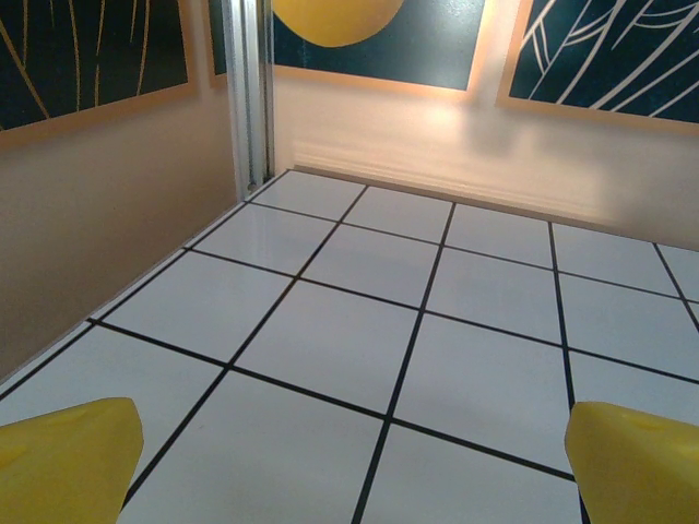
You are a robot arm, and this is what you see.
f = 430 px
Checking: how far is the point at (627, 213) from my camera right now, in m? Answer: About 0.438 metres from the camera.
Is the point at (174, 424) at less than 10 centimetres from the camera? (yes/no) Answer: no
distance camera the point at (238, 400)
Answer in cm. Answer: It's 23.9 centimetres away.
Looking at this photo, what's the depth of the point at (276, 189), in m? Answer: 0.473 metres from the camera.
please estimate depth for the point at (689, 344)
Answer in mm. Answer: Maybe 304 millimetres.
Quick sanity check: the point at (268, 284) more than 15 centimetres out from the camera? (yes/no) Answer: yes
